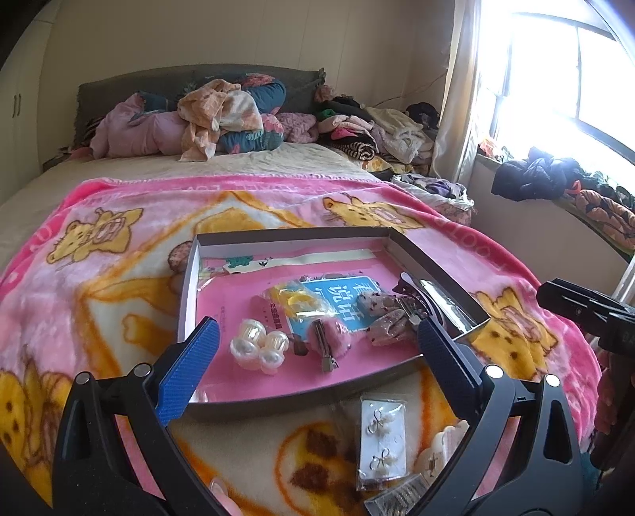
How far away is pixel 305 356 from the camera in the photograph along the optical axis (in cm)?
20.5

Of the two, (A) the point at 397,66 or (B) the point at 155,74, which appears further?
(A) the point at 397,66

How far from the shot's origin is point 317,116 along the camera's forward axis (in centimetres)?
159.2

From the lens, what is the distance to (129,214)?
1.208ft

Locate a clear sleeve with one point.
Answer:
(383, 441)

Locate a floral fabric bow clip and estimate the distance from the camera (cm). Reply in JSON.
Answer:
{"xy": [381, 318], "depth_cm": 23.2}

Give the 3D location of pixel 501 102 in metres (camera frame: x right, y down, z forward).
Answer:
(1.820, -1.487, 1.539)

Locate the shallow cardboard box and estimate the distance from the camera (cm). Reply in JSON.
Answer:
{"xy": [191, 278], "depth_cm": 23.5}

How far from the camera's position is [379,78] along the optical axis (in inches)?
76.23

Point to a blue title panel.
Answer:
(337, 302)

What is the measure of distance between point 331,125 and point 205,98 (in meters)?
0.871

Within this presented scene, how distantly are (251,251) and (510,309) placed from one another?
41.5 cm

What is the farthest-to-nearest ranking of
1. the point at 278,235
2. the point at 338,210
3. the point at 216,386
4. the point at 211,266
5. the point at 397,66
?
the point at 397,66
the point at 338,210
the point at 278,235
the point at 211,266
the point at 216,386

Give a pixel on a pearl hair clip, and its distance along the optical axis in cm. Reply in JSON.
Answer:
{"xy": [258, 345], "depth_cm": 17.6}

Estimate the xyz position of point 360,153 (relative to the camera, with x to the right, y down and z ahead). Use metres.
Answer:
(0.278, -0.643, 1.470)

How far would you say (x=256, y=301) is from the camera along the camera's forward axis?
0.256 metres

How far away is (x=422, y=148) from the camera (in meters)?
1.554

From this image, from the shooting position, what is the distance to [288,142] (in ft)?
4.730

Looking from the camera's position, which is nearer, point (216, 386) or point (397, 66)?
point (216, 386)

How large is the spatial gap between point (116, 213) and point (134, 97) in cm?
157.9

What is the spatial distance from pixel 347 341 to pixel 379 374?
44 millimetres

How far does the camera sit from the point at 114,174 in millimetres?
664

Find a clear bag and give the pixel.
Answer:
(290,298)
